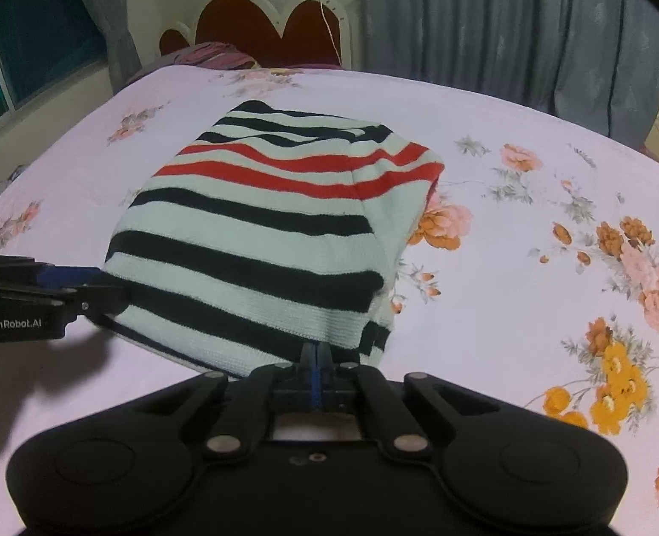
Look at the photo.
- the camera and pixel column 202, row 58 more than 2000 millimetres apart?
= nope
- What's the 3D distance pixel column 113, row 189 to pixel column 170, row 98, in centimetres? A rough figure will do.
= 36
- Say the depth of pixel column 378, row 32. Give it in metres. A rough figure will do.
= 1.20
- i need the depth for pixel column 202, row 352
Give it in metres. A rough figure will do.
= 0.15
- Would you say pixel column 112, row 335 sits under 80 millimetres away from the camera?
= nope
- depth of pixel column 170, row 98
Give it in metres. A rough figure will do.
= 0.53
